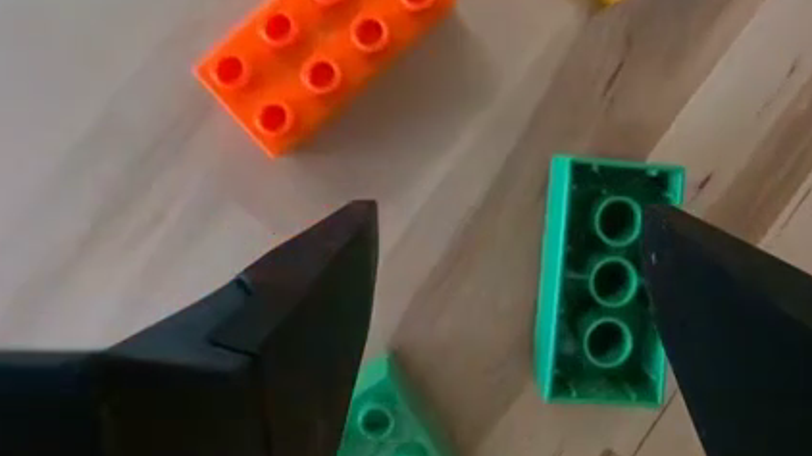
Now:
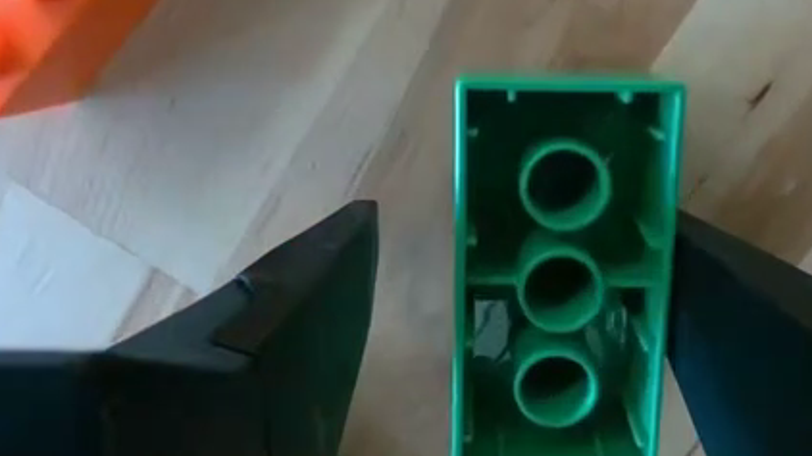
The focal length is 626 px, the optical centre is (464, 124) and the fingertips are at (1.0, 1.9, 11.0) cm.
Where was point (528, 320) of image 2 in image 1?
[594, 299]
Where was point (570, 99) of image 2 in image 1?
[624, 171]
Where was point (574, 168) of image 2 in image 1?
[623, 211]
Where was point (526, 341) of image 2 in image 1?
[593, 312]
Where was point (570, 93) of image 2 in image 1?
[624, 168]
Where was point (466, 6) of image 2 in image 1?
[541, 120]
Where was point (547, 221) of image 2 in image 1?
[608, 241]
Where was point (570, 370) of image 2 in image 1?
[616, 331]
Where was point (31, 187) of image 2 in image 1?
[248, 206]
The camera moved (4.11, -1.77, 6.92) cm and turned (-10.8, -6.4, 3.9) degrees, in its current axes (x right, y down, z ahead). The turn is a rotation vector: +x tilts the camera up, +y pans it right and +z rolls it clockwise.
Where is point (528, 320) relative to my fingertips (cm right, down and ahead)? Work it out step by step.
In image 1: (594, 299)
Lens distortion: small
Corrected for the turn = (594, 299) rotated by (10.8, 6.4, -3.9) degrees = (671, 169)
Disparity in y = 169 - 320 = -151 px
Pixels from centre = 169 - 124 = 45 px
Depth = (focal length × move down - pixels from centre × move ahead) / disparity = (626 × (-1.77) - 45 × 6.92) / (-151) = (-1108.02 - 311.4) / (-151) = -1419.42 / (-151) = 9.4 cm
Right of the camera = (x - centre x) × depth / focal length = (528 - 464) × 9.4 / 626 = 1.0 cm
Down from the camera = (y - centre y) × depth / focal length = (320 - 124) × 9.4 / 626 = 2.9 cm
From the fingertips = (right, down, depth) - fingertips = (1.0, 2.9, 9.4) - (1.0, 1.9, 11.0) = (0.0, 1.0, -1.6) cm
Between the fingers? yes
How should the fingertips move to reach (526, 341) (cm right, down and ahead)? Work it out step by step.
In image 1: (593, 312)
Lens distortion: small
Corrected for the turn = (593, 312) rotated by (10.8, 6.4, -3.9) degrees = (670, 181)
Disparity in y = 181 - 341 = -160 px
Pixels from centre = 181 - 124 = 57 px
Depth = (focal length × move down - pixels from centre × move ahead) / disparity = (626 × (-1.77) - 57 × 6.92) / (-160) = (-1108.02 - 394.44) / (-160) = -1502.46 / (-160) = 9.4 cm
Right of the camera = (x - centre x) × depth / focal length = (526 - 464) × 9.4 / 626 = 0.9 cm
Down from the camera = (y - centre y) × depth / focal length = (341 - 124) × 9.4 / 626 = 3.3 cm
From the fingertips = (right, down, depth) - fingertips = (0.9, 3.3, 9.4) - (1.0, 1.9, 11.0) = (-0.1, 1.4, -1.6) cm
Between the fingers? yes
